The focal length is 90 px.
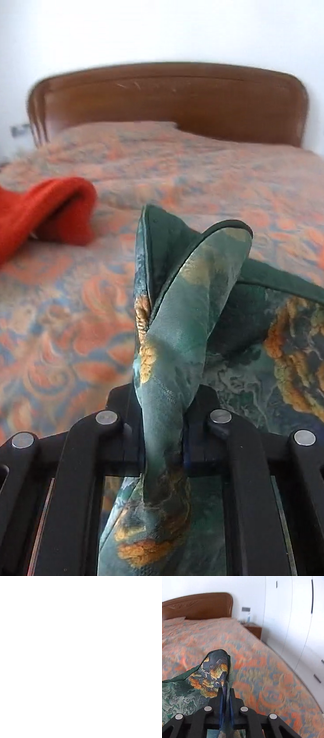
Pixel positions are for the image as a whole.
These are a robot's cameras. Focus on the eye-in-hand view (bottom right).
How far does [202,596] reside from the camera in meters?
1.419

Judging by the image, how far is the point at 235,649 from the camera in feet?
1.842

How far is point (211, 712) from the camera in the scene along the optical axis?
5.9 cm

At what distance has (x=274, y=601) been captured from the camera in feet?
5.716

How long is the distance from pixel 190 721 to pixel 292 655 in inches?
69.45

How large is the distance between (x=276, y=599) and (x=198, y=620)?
1.651 metres

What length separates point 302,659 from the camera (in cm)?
131.7

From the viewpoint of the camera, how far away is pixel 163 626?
3.295 feet

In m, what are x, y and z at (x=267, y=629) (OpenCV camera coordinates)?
(0.612, -0.644, 2.131)

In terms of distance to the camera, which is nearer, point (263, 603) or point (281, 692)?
point (281, 692)

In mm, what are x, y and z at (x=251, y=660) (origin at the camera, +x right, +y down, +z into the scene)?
(43, 17, 472)

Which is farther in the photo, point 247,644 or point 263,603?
point 263,603

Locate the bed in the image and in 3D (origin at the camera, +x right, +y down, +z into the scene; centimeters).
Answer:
(265, 669), at (10.6, 5.7, 42.3)

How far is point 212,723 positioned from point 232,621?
1.525m

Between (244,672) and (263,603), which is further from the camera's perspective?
(263,603)

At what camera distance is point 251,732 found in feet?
0.139

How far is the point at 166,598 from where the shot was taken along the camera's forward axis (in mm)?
1156

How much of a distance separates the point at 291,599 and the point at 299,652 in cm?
95.7
